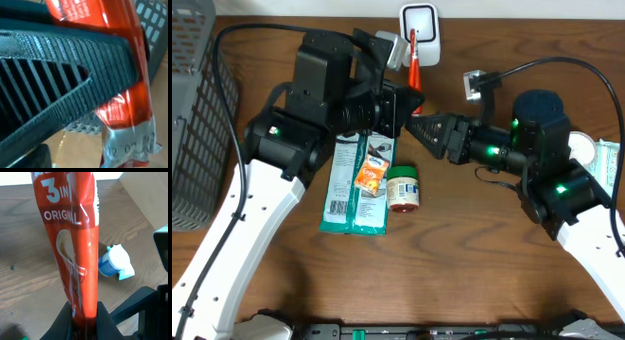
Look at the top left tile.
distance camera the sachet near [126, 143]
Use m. roughly 0.094 m
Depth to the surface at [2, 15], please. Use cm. roughly 10.8 cm
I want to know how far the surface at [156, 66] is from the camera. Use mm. roughly 565 mm
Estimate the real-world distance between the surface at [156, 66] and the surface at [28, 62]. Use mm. roughly 519 mm
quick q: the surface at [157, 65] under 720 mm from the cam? yes
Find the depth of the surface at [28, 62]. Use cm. roughly 8.4 cm
